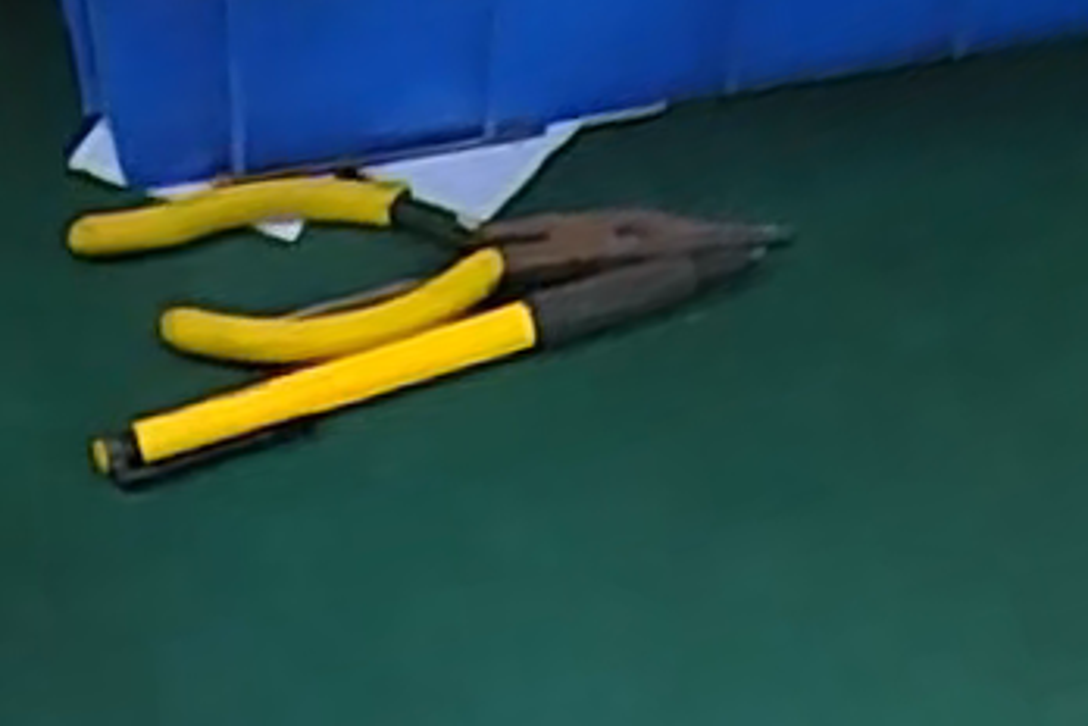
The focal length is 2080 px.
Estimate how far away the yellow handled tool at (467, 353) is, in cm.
41.0
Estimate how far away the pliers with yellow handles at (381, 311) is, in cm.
42.7
